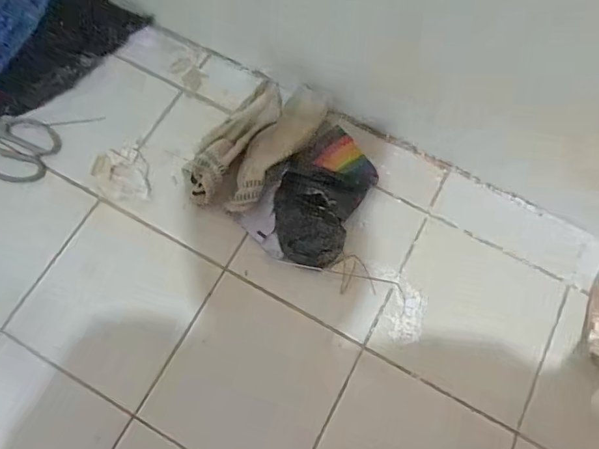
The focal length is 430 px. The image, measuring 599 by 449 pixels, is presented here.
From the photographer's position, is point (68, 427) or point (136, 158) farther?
point (136, 158)

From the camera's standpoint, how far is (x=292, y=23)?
595mm

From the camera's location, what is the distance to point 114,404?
0.51m

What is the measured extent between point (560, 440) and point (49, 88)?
81.6cm

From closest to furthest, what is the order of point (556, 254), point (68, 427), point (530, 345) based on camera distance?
1. point (68, 427)
2. point (530, 345)
3. point (556, 254)

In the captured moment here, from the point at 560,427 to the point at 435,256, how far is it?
24.2 cm

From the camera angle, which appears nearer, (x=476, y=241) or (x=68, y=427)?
(x=68, y=427)

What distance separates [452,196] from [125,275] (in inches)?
19.00

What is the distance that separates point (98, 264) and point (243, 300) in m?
0.19

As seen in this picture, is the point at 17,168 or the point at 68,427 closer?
the point at 68,427

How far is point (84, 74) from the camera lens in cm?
65.3

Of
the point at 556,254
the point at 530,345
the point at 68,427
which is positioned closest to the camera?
the point at 68,427

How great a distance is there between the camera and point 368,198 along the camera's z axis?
22.65 inches

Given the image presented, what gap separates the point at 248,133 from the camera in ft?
1.96

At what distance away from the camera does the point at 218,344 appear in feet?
1.78

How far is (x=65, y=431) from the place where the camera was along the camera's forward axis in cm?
49.2

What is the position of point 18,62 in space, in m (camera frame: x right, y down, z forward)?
(-0.392, -0.227, 0.604)

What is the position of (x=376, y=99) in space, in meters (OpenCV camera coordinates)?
(0.117, -0.191, 0.661)

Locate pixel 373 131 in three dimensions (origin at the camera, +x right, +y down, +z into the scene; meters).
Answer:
(0.104, -0.132, 0.615)

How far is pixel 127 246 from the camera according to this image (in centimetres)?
57.1

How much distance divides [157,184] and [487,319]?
18.47 inches

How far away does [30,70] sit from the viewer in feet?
2.02

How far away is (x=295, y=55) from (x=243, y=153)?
0.524 feet
